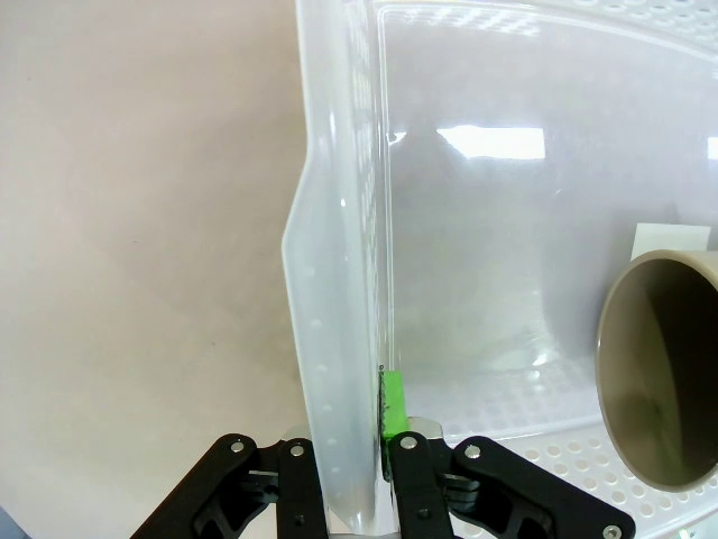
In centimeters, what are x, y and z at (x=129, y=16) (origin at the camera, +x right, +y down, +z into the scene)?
(-8.9, -10.6, 12.3)

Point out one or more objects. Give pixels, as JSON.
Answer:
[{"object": "basket wall", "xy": [338, 282]}]

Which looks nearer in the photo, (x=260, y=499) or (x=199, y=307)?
(x=260, y=499)

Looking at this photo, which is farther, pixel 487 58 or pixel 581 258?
pixel 581 258

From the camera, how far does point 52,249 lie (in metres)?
0.156

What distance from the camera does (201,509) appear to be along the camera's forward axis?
0.077 meters

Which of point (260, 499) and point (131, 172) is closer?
point (260, 499)

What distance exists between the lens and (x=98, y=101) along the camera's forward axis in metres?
0.135

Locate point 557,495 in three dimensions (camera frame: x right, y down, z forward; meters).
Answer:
(0.046, 0.049, 0.074)

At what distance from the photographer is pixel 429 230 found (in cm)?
16.3

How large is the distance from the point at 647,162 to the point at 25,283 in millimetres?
312

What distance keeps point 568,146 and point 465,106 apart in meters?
0.049

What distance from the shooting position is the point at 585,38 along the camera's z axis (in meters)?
0.127

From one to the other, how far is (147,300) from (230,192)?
0.064 meters

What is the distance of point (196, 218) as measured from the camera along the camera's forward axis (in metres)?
0.154

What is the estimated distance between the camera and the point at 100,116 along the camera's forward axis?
13.8 cm

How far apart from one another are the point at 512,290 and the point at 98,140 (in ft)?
0.629

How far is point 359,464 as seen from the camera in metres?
0.095
